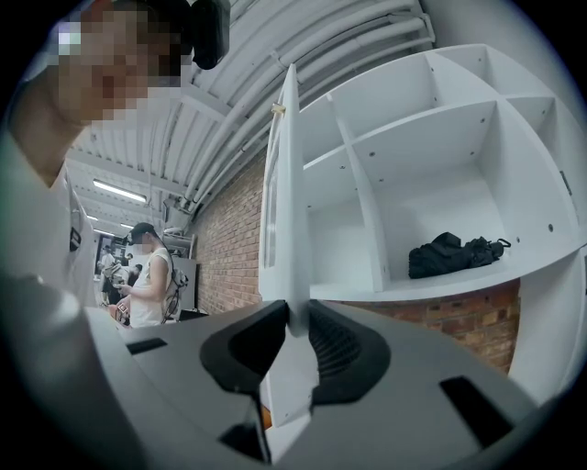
Q: For this image, determine the depth of the open white cabinet at (414, 184). Answer in cm. It may not be in the frame, in which case answer "none".
A: 36.0 centimetres.
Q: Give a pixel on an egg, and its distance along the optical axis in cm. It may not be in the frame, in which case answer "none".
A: none
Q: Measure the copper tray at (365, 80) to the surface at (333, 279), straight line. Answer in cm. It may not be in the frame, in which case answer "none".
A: none
Q: Not the pixel distance, the real one: how far is the surface at (388, 135) from the door at (283, 184)? Answer in cm. It may not be in the frame, in which case answer "none".
A: 29.3 centimetres.
